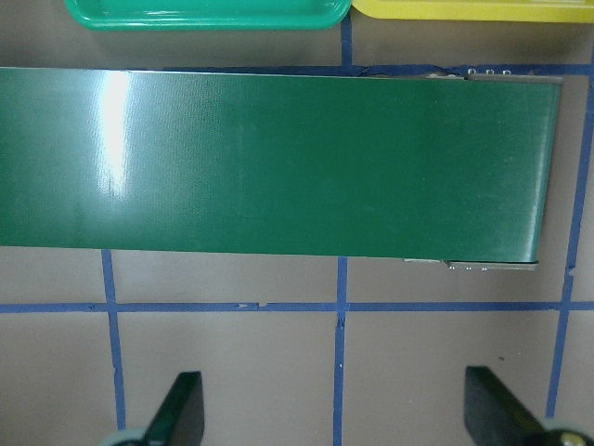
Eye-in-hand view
How far away from the viewer does point (224, 285) sit?
Answer: about 457mm
Along the viewing direction, how far away is point (310, 263)?
Answer: about 451mm
From the camera, how far is point (380, 400)?
Answer: about 484mm
Estimate how far from the lens point (348, 102) is.
Answer: about 350mm
need distance point (310, 263) to point (380, 400)
Answer: about 179mm
what is distance of point (555, 27) to the camera
Answer: about 399mm
